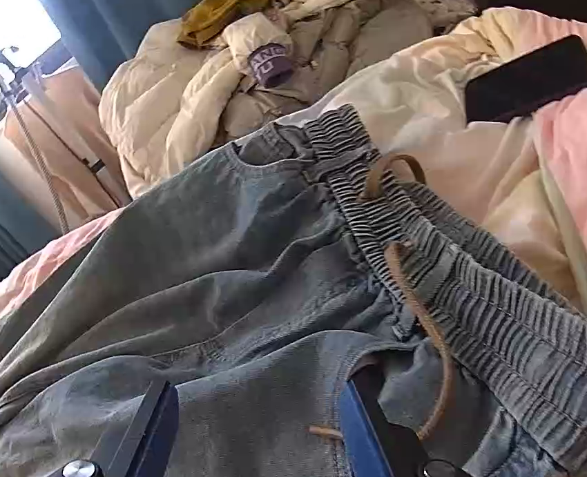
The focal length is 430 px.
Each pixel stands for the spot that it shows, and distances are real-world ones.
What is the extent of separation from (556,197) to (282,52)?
0.699 m

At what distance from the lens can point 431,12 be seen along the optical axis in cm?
87.4

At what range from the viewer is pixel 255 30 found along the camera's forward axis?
81.8 centimetres

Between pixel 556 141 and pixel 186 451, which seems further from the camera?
pixel 556 141

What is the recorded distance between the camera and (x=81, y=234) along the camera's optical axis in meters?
0.547

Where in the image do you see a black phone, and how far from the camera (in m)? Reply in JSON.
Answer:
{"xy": [530, 79], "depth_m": 0.346}

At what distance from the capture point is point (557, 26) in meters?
0.347

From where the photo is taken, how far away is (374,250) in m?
0.262

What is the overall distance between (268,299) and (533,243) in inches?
7.38

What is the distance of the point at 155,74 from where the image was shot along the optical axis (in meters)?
1.009

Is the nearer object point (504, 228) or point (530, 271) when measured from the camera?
point (530, 271)

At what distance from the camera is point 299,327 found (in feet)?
0.891

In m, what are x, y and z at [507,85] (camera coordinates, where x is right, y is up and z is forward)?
(0.217, 0.158, 0.368)

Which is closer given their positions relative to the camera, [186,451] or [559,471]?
[559,471]

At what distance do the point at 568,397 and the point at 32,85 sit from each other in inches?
53.94

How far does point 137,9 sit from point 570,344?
1421 millimetres

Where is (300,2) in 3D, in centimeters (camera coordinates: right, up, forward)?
(2.7, 54.2, 86.2)

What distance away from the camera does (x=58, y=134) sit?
1.106 m
